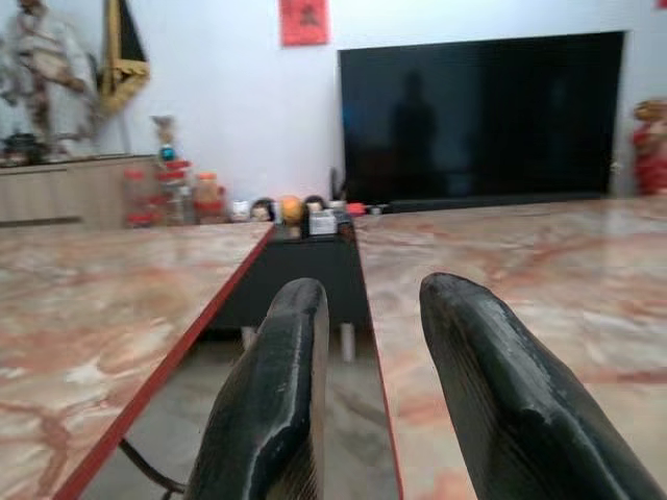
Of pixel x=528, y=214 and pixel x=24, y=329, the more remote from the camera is pixel x=528, y=214.
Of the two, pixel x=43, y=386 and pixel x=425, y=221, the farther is pixel x=425, y=221.
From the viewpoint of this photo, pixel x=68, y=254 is 81.6 cm away.
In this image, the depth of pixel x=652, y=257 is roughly 55.4 cm.
